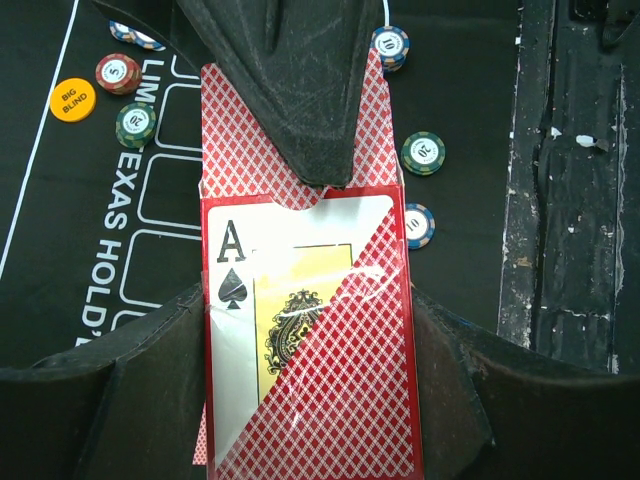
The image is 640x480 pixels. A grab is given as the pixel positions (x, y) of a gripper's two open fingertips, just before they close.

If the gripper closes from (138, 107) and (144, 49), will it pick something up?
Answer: No

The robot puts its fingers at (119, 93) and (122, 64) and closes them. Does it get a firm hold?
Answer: No

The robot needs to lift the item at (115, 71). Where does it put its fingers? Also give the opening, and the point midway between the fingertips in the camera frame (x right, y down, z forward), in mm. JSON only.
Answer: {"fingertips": [[98, 97], [145, 59]], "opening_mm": 63, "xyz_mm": [-200, -172, 406]}

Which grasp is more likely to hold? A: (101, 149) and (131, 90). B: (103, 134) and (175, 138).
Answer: B

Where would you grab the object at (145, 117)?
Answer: [[115, 151], [164, 106]]

